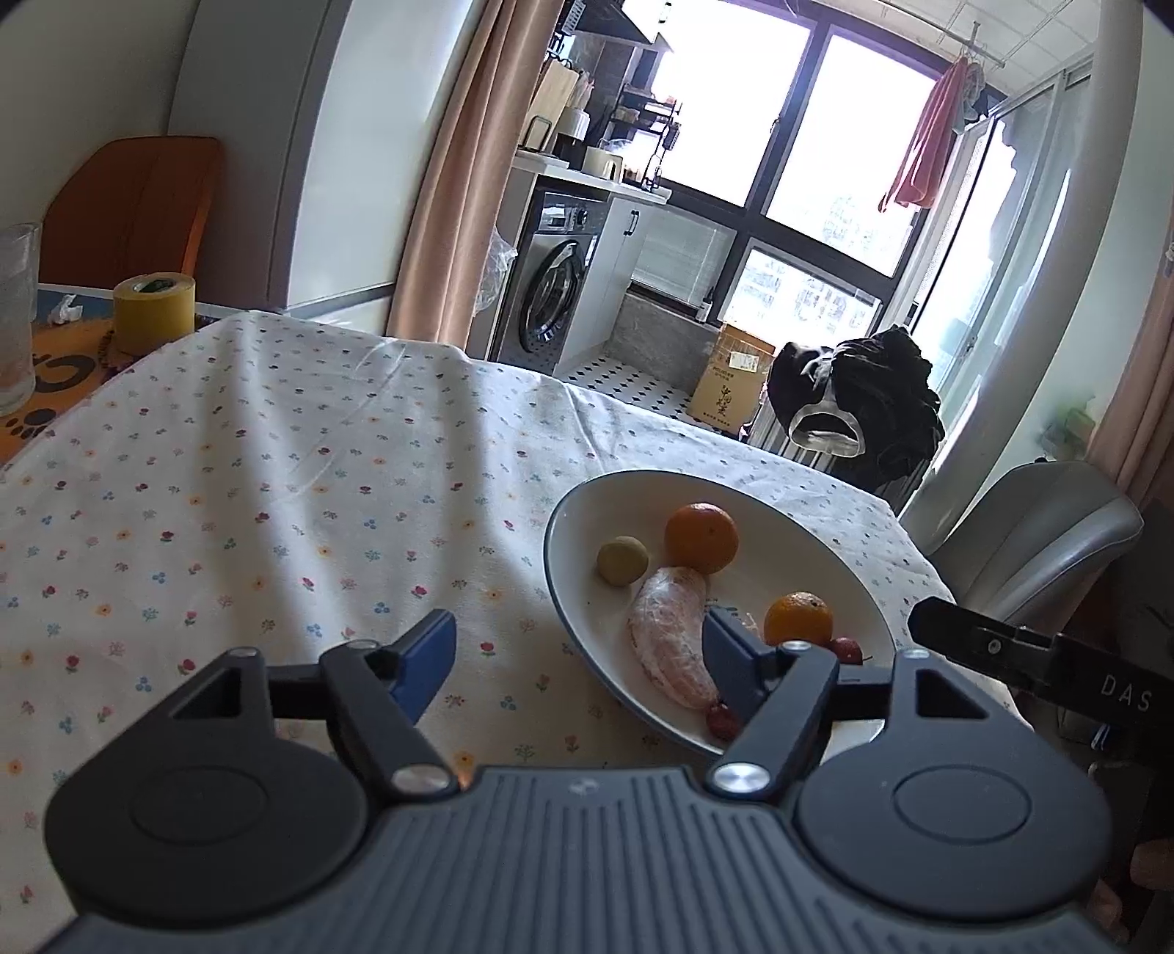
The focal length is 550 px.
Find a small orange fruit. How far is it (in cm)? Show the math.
Pixel: (698, 531)
Edges: (665, 528), (737, 547)
Apparent size = sqrt((737 - 665)^2 + (547 - 528)^2) = 74 px
Actual size: about 4.4 cm
Depth = focal length * actual size / apparent size = 550 * 4.4 / 74 = 32.7 cm
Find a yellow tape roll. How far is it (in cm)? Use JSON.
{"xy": [152, 306], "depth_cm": 31.9}
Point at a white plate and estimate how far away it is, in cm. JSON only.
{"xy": [780, 558], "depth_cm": 33.2}
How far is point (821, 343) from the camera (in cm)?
254.0
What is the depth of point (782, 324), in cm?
259.5
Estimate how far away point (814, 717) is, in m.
0.073
